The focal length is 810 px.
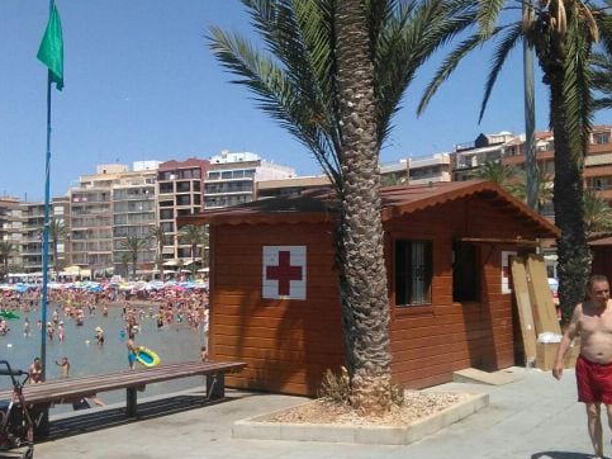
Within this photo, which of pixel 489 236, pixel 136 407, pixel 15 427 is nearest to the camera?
pixel 15 427

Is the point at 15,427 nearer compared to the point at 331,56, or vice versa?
the point at 15,427

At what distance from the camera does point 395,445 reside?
7.86 metres

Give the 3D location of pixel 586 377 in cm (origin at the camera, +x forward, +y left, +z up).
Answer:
(659, -230, -121)

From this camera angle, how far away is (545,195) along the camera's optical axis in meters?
54.5

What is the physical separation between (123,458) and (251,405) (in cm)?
295

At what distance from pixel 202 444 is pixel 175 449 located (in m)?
0.32

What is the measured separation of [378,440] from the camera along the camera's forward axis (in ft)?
26.0

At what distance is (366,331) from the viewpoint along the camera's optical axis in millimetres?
8900

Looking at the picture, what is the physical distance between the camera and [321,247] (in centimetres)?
1075

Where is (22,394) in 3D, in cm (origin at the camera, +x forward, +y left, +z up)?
(737, 260, -152)

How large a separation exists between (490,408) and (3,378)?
25.4m

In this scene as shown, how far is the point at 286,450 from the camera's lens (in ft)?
25.5

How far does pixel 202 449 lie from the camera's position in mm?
7945

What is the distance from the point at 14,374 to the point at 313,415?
3.20 m

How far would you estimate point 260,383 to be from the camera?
11275mm

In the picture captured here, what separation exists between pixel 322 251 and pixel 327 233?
0.84ft

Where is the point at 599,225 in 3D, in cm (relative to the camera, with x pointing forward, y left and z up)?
(4942, -1807, 27)

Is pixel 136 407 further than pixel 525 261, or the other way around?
pixel 525 261

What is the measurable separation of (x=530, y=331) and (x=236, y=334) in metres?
5.62

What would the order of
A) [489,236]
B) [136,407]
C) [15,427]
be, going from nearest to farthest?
[15,427], [136,407], [489,236]

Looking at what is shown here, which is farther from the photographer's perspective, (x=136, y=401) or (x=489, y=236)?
(x=489, y=236)

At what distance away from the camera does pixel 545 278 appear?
14.9 metres
